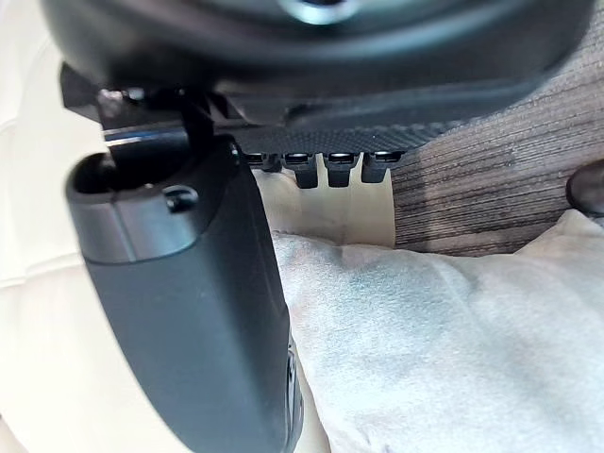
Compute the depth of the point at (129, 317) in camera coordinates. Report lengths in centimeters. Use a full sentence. The distance from the camera to the point at (129, 317) is 5 cm.
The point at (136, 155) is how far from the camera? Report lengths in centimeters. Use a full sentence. Along the camera's viewing axis, the point at (136, 155) is 5 cm out.
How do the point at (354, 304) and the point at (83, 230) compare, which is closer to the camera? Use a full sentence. For the point at (354, 304) versus the point at (83, 230), closer to the camera is the point at (83, 230).
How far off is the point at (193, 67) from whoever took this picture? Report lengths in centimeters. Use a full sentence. As far as I can tell, the point at (193, 67) is 4 cm from the camera.
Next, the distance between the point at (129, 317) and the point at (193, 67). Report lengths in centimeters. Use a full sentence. The estimated distance from the point at (193, 67) to the point at (129, 317) is 4 cm.
